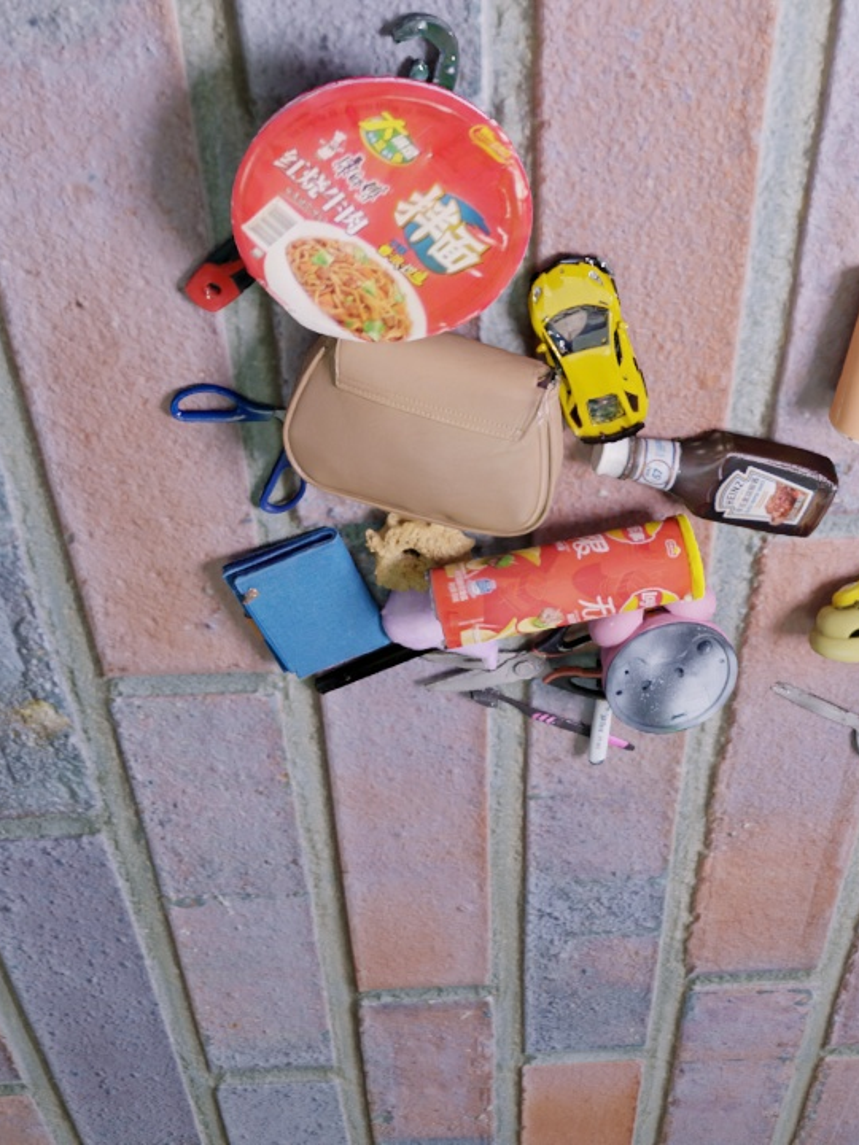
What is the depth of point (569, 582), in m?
1.14
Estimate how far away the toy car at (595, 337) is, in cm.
108.3
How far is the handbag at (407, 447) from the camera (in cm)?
107.1
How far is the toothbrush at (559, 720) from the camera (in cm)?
138.5
